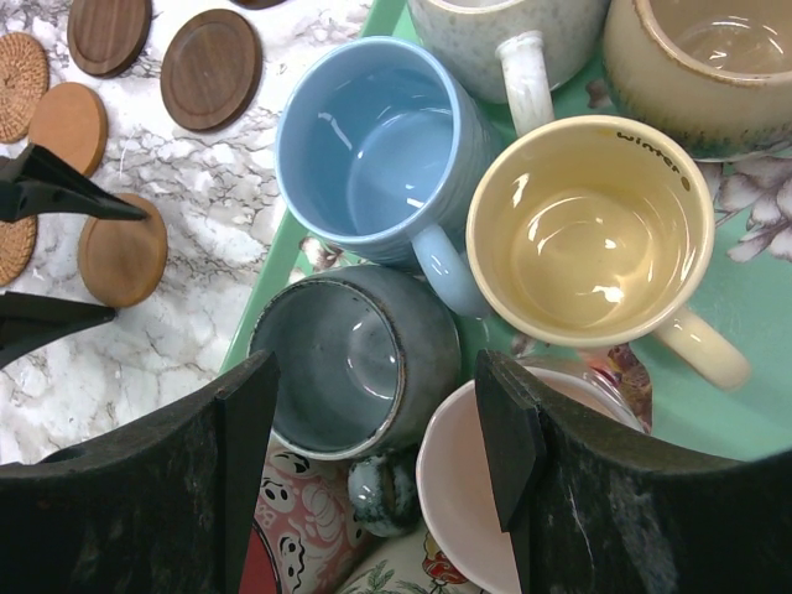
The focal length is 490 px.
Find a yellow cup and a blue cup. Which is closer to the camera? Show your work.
Yellow cup: pixel (592, 217), depth ≈ 24.9 cm
Blue cup: pixel (386, 145), depth ≈ 28.9 cm
Compare the depths: 24.9 < 28.9
Closer to the camera: yellow cup
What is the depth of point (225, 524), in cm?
10.2
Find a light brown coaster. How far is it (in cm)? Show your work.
Pixel: (22, 56)
Endpoints: (24, 34), (24, 136)
Apparent size = 136 − 34 = 102 px
Physical size ≈ 9.3 cm
Depth = focal length × physical size ÷ apparent size = 490 × 9.3 ÷ 102 = 44.7 cm
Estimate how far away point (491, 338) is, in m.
0.273
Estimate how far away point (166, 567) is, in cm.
7.5
